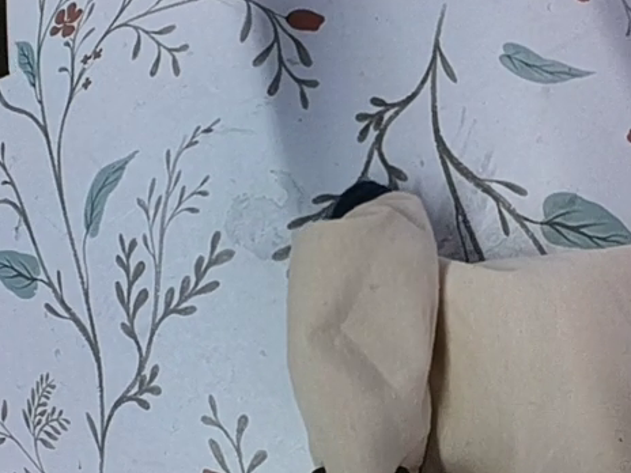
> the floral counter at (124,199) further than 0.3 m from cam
no
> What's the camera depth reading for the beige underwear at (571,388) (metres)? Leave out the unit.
0.082
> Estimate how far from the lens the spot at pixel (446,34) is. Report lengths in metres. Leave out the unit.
0.116
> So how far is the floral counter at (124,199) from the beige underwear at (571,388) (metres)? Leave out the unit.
0.126
